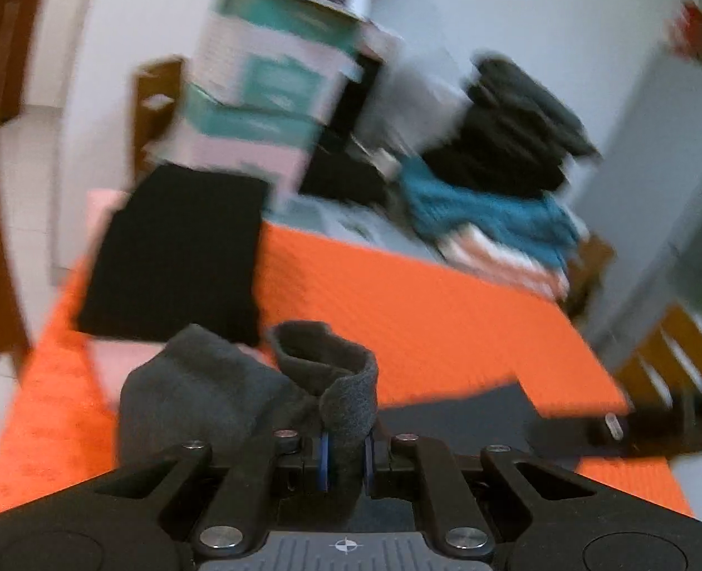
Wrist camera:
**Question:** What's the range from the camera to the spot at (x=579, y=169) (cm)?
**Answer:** about 146.9 cm

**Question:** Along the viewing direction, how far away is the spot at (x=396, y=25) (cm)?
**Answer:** about 104.7 cm

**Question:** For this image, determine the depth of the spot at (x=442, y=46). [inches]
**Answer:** about 43.7 in

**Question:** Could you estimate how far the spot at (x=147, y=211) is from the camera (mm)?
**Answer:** about 300 mm

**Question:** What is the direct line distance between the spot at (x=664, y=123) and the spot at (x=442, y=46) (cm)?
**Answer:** about 93.2 cm

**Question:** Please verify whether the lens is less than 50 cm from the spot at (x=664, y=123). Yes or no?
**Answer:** no

